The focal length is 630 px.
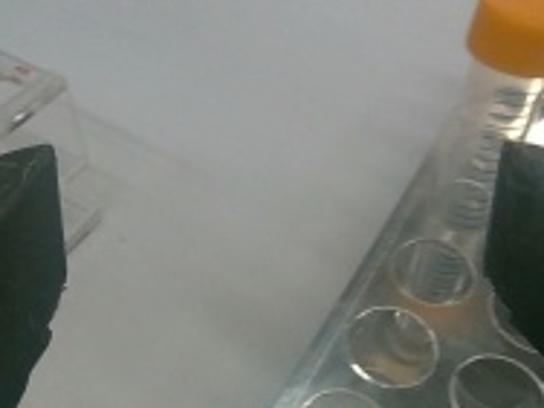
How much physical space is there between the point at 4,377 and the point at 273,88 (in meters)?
0.246

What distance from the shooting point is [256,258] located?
0.242 metres

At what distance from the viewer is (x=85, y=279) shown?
0.232 meters

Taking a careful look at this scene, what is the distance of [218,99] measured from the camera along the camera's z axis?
30.1cm

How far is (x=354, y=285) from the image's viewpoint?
0.149 m

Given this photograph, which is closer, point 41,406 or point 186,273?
point 41,406

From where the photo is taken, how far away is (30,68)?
0.655ft

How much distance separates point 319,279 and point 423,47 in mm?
157

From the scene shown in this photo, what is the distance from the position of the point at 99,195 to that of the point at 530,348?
0.178 m

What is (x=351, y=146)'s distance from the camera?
0.284m

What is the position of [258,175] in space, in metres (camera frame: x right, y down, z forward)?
(-0.006, -0.012, 0.270)

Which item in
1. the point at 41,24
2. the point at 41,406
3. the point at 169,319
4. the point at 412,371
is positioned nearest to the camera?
the point at 412,371

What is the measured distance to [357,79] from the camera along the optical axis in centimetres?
31.4

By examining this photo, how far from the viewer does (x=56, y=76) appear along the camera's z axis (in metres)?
0.196

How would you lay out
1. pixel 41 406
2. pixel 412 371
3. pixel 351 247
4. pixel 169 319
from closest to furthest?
pixel 412 371 → pixel 41 406 → pixel 169 319 → pixel 351 247

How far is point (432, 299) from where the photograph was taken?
146 mm

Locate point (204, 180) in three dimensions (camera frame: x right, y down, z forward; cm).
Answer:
(-2.9, -1.0, 26.7)

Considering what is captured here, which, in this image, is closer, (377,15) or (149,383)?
(149,383)

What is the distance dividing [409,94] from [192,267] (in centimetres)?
14.2

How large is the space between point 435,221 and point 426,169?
2.0cm

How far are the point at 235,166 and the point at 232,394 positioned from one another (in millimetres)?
103

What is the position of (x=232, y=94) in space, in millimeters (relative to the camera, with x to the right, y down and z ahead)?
(-19, -53, 303)
